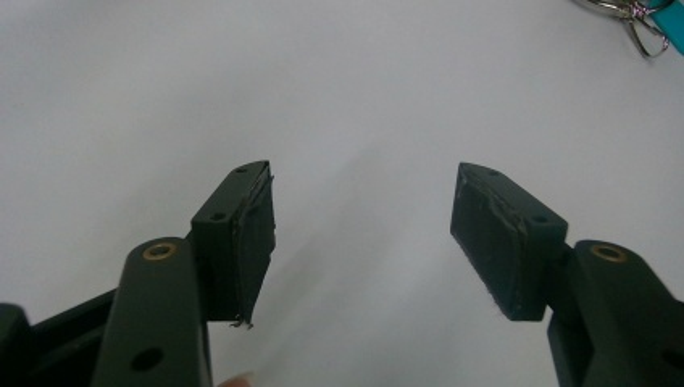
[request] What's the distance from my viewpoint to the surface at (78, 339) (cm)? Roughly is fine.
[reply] Roughly 6 cm.
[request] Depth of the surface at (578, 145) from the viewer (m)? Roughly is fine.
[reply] Roughly 0.19 m.
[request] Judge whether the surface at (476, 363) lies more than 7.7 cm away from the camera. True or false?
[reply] True.
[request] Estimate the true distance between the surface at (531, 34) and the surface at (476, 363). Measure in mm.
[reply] Roughly 185 mm.
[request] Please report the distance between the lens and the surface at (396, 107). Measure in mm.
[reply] Roughly 181 mm.
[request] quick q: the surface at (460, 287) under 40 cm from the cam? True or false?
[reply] True.
